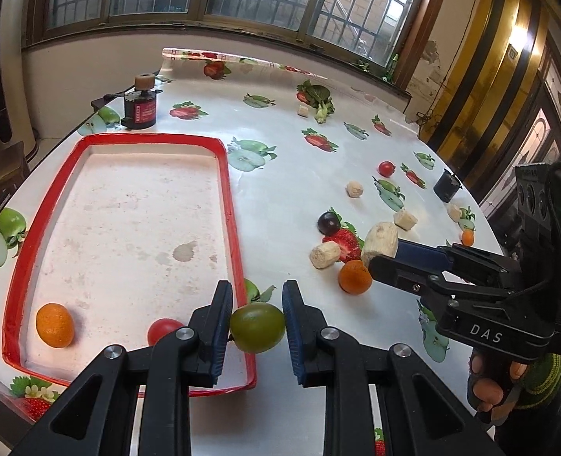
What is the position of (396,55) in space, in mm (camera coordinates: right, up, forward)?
(761, 1061, 1105)

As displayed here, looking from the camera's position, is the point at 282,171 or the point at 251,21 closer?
the point at 282,171

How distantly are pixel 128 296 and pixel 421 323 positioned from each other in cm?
32.1

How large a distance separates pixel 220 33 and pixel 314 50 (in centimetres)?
52.7

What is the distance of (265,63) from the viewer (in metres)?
0.508

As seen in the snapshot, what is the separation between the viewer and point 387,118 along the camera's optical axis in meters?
0.713

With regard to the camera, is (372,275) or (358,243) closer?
(372,275)

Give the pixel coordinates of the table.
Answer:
(288, 188)

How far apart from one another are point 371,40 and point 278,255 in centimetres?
170.7

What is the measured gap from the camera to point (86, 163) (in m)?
0.241

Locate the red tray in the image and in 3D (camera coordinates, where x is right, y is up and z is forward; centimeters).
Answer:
[230, 220], at (-4.8, 0.7, 23.0)

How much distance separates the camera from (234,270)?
20.1cm

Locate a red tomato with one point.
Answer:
[161, 329]

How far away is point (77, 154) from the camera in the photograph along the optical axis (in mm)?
219

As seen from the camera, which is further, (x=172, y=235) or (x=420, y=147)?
(x=420, y=147)

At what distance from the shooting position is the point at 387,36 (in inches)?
44.90

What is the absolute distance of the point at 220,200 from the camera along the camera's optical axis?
27.3 centimetres

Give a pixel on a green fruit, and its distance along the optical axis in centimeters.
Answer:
(258,327), 10.6 centimeters

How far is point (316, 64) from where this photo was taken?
114.7cm

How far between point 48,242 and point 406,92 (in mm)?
1729

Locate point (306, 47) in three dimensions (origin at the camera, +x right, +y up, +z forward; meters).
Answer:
(0.168, 0.985, 1.058)
